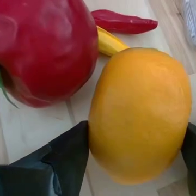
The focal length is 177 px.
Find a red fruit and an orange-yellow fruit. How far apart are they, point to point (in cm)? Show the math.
Red fruit: at (29, 49), depth ~ 7.4 cm
Orange-yellow fruit: at (139, 114), depth ~ 8.1 cm
Difference in the image plane ~ 5.5 cm
Depth difference = 8.1 - 7.4 = 0.7 cm
Straight-line distance = sqrt(difference in the image plane**2 + depth difference**2) = sqrt(5.5**2 + 0.7**2) = 5.5 cm
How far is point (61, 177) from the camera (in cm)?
6.7
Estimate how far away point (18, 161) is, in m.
0.06
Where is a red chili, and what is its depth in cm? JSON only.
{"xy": [124, 21], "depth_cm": 13.9}
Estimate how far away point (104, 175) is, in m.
0.12
